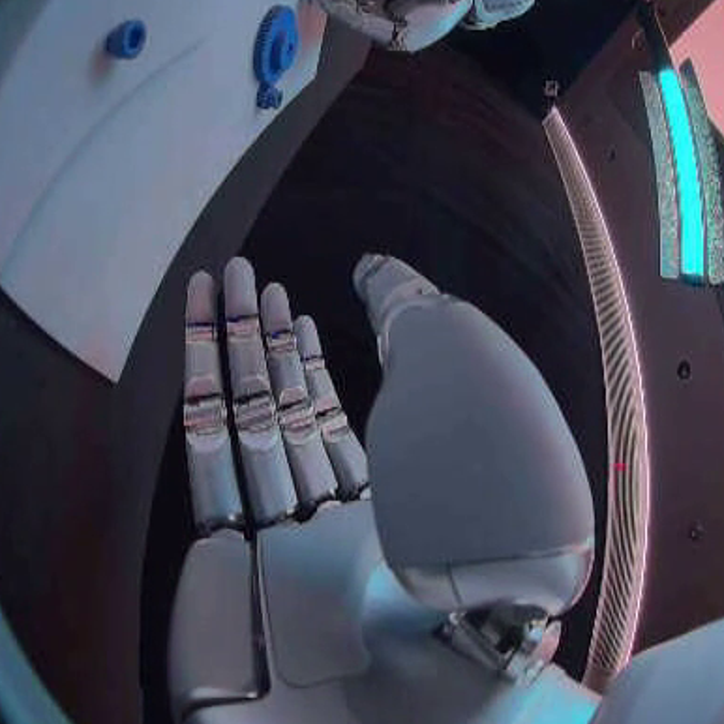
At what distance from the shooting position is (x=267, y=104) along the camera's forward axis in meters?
0.187

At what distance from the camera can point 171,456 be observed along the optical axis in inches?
9.71

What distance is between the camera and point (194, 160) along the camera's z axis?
0.144 metres

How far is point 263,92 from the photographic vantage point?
0.585 ft

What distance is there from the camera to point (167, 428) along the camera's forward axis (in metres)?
0.244

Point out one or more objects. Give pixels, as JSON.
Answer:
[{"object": "gear", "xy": [276, 45]}]

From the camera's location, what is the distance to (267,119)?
8.68 inches

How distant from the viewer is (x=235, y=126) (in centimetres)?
17.4
